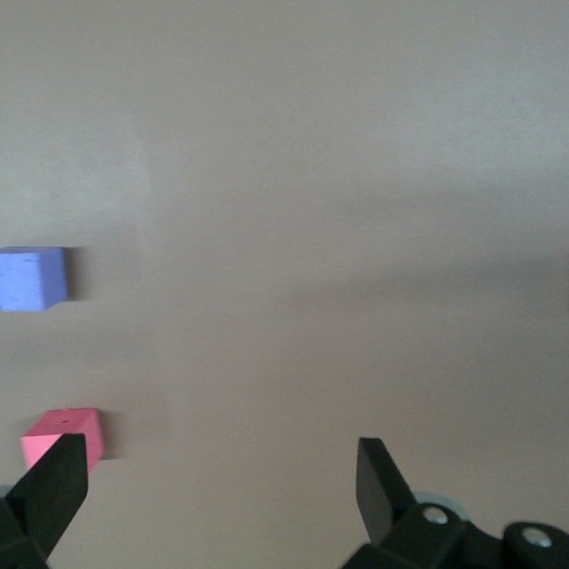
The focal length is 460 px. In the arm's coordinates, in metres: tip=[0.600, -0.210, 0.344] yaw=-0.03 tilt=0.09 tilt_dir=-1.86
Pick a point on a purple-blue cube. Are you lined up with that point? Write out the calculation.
Purple-blue cube: pixel (21, 279)
Spot straight below the gripper: (249, 291)
Error right in the picture ≈ -0.223 m
Error up in the picture ≈ 0.027 m
Picture right, in the arm's axes = (cos(yaw), sin(yaw)) = (cos(-0.03), sin(-0.03)) = (1.000, -0.030)
Picture up, in the arm's axes = (-sin(yaw), cos(yaw)) = (0.030, 1.000)
Move = error right × picture right + error up × picture up = -0.223 × (1.000, -0.030) + 0.027 × (0.030, 1.000) = (-0.222, 0.034) m
New position = tip + move = (0.600, -0.210) + (-0.222, 0.034) = (0.378, -0.176) m
Distance to move = √((-0.222)² + 0.034²) = 0.225 m
Lined up (within 0.02 m)? 0.225 ≥ 0.02, so no
